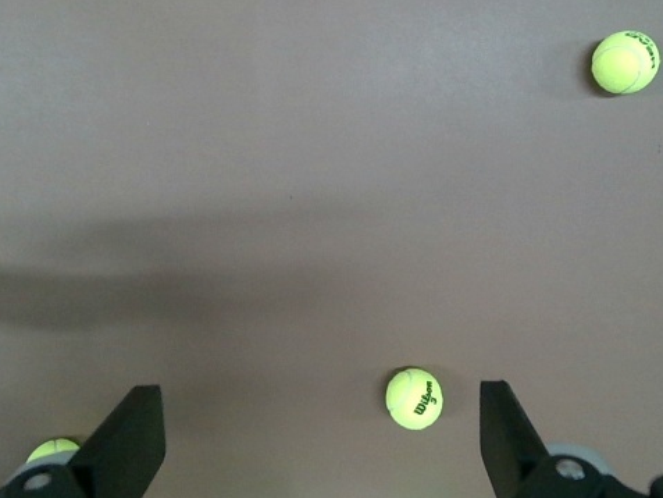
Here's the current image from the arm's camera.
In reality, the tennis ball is 0.067 m wide.
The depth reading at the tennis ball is 0.623 m.
